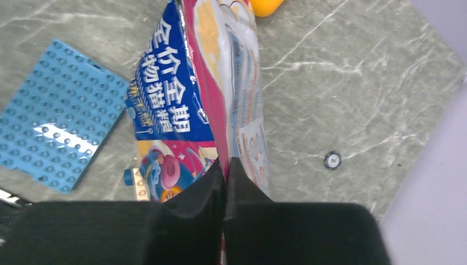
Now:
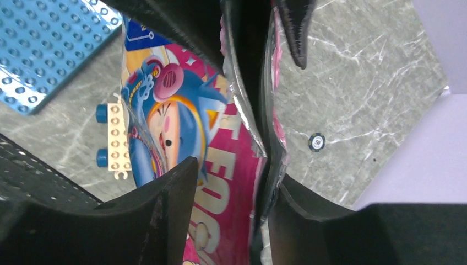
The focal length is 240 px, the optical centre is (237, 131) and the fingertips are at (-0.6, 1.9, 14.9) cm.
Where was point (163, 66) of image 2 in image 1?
[164, 155]
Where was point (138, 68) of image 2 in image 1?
[147, 153]
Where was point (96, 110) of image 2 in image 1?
[123, 175]
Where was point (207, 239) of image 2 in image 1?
out of view
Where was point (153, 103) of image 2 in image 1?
[162, 189]
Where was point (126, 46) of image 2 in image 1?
[135, 135]
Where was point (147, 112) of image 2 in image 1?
[160, 195]
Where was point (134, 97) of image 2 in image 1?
[148, 178]
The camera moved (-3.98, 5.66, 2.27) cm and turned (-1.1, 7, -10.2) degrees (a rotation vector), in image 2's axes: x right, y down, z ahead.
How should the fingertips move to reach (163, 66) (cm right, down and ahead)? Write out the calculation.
Same point in image 1: (164, 155)
Lens distortion: small
With the camera's turn undone = (164, 155) rotated by (1.1, -7, 10.2) degrees = (128, 135)
Parallax in y = 135 − 66 = 69 px
Pixels from centre = 135 − 131 = 4 px
Depth = (focal length × move down − pixels from centre × move ahead) ÷ parallax = (240 × 5.66 − 4 × 2.27) ÷ 69 = (1358.4 − 9.08) ÷ 69 = 1349.32 ÷ 69 = 19.6 cm
Right of the camera = (x − centre x) × depth ÷ focal length = (163 − 237) × 19.6 ÷ 240 = -6.0 cm
Down from the camera = (y − centre y) × depth ÷ focal length = (66 − 131) × 19.6 ÷ 240 = -5.3 cm
From the fingertips = (right, down, depth) − fingertips = (-6.0, -5.3, 19.6) − (-0.6, 1.9, 14.9) = (-5.4, -7.2, 4.7) cm
Between the fingers? no
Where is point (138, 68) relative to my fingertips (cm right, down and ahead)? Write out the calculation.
Same point in image 1: (147, 153)
Lens distortion: small
With the camera's turn undone = (147, 153) rotated by (1.1, -7, 10.2) degrees = (110, 130)
Parallax in y = 130 − 68 = 62 px
Pixels from centre = 130 − 131 = -1 px
Depth = (focal length × move down − pixels from centre × move ahead) ÷ parallax = (240 × 5.66 − (-1) × 2.27) ÷ 62 = (1358.4 − (-2.27)) ÷ 62 = 1360.67 ÷ 62 = 21.9 cm
Right of the camera = (x − centre x) × depth ÷ focal length = (138 − 237) × 21.9 ÷ 240 = -9.0 cm
Down from the camera = (y − centre y) × depth ÷ focal length = (68 − 131) × 21.9 ÷ 240 = -5.7 cm
From the fingertips = (right, down, depth) − fingertips = (-9.0, -5.7, 21.9) − (-0.6, 1.9, 14.9) = (-8.4, -7.6, 7.0) cm
Between the fingers? no
